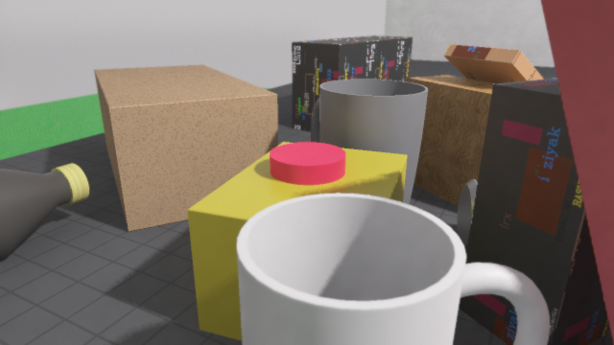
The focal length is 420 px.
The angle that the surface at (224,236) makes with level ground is 90 degrees.
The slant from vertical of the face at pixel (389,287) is 0 degrees.
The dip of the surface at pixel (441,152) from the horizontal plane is 90 degrees.
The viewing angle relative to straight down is 70 degrees.
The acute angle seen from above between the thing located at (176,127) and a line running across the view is 63 degrees.
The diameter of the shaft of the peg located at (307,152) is 4 cm.
